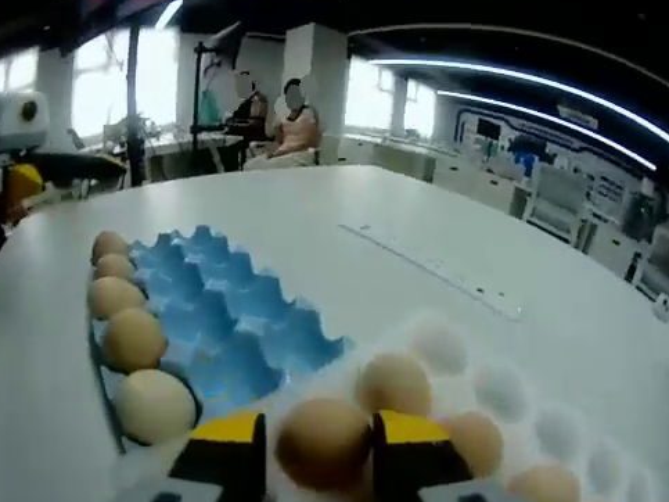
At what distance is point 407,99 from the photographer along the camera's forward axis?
5894 mm

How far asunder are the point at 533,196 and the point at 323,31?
367.3cm

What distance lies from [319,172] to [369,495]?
0.82 meters

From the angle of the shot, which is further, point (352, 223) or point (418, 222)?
point (418, 222)

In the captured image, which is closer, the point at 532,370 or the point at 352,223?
the point at 532,370

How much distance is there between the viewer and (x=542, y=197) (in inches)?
72.08

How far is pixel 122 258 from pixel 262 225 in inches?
9.29

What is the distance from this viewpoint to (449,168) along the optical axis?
2416mm

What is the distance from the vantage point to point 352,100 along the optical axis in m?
5.06

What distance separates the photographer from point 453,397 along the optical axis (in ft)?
0.45

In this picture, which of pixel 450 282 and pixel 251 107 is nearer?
pixel 450 282

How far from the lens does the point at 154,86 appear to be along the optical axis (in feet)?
10.03

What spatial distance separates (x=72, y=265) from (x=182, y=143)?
1859mm

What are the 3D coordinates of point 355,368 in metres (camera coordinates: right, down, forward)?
(0.012, 0.065, 0.152)

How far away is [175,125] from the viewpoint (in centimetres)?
352.4

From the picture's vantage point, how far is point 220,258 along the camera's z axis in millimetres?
263

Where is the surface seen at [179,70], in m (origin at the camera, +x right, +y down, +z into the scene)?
(-2.197, -2.732, 3.217)

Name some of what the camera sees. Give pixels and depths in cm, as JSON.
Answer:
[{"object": "blue moulded egg tray", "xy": [219, 332], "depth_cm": 17.4}, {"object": "white plastic tray", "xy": [524, 422], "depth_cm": 12.1}, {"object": "brown egg", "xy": [323, 443], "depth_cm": 9.4}]
